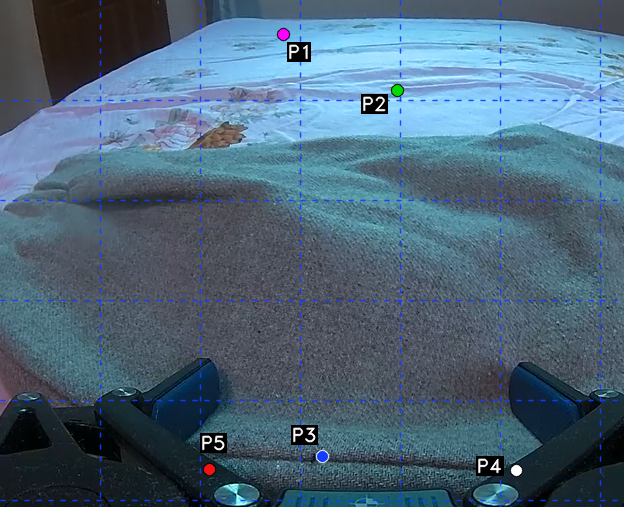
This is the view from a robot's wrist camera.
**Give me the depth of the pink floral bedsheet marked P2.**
Approximately 16.6 inches.

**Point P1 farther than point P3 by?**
Looks like 31.6 inches.

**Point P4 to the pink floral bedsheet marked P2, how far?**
~16.3 inches

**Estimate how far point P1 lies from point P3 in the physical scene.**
38.4 inches or so.

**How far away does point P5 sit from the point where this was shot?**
Around 2.8 inches.

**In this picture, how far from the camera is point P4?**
Close to 2.5 inches.

